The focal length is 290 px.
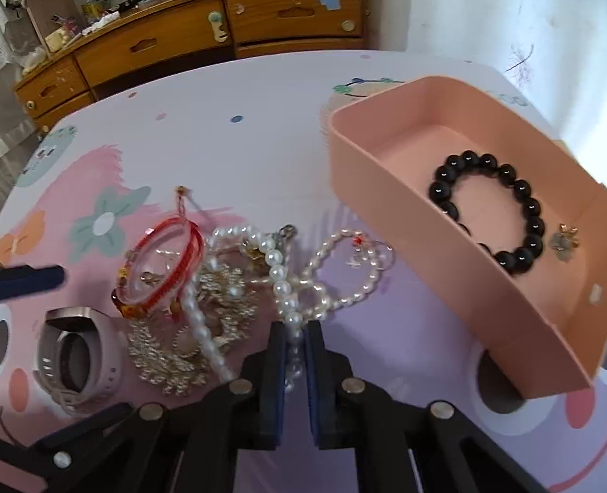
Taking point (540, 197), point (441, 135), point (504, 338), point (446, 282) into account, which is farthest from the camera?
point (441, 135)

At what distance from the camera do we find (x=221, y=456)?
0.050 m

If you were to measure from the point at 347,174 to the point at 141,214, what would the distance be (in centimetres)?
13.8

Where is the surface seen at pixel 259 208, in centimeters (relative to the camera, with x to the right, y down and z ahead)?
(-2.6, -2.3, 17.0)

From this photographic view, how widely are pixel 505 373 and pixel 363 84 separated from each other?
0.259 meters

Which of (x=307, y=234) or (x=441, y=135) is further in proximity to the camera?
(x=441, y=135)

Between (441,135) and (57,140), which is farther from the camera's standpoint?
(57,140)

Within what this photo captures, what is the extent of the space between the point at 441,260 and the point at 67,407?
8.61 inches

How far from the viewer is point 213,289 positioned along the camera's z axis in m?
0.130

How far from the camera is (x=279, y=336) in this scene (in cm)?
10.7

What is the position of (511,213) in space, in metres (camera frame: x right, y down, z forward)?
(0.136, -0.023, 0.154)

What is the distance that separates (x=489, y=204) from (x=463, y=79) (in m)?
0.202

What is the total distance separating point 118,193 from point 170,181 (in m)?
0.049

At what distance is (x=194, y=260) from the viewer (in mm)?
131

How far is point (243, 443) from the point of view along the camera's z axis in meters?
0.063

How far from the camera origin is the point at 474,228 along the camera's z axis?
0.151 metres

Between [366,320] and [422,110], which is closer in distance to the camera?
[366,320]

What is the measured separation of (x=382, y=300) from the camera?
0.445ft

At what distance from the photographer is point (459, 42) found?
12.10 inches

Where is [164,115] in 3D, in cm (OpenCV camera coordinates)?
(-13.7, -13.2, 24.4)

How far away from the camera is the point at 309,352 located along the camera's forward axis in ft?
0.329

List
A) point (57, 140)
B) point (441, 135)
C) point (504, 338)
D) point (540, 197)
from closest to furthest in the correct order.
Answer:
point (504, 338), point (540, 197), point (441, 135), point (57, 140)

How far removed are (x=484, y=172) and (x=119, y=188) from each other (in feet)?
0.900
